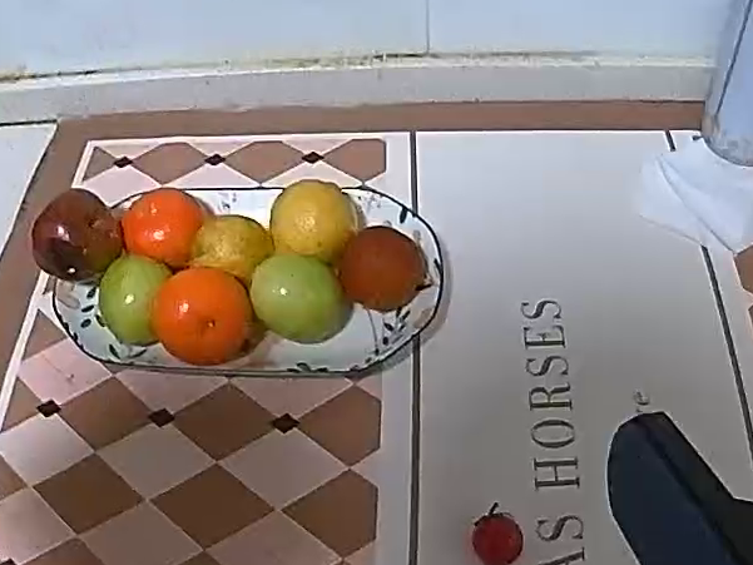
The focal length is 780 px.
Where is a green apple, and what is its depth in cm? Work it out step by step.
Position in the image: (298, 296)
Opposite edges: (275, 254), (318, 341)
Size in the image = √((318 - 275)² + (341 - 254)²) = 97 px
True size ≈ 6.2 cm
Depth = focal length · true size / size in the image = 780 · 6.2 / 97 = 49.9 cm
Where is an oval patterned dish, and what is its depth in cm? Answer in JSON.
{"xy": [375, 335], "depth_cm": 51.4}
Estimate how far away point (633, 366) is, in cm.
48.0
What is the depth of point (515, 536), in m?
0.395
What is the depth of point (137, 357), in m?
0.514
